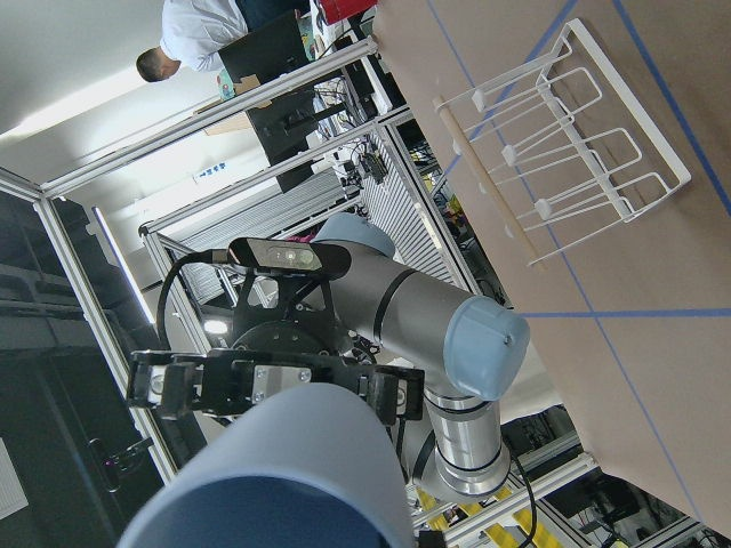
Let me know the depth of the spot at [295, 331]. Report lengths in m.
0.357 metres.
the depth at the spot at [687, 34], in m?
0.482 metres.
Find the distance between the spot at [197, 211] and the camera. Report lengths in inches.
72.9 inches.
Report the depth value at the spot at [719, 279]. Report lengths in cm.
59.4 centimetres.
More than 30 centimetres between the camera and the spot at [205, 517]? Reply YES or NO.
NO.
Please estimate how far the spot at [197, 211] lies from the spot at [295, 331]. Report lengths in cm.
161.1 centimetres.
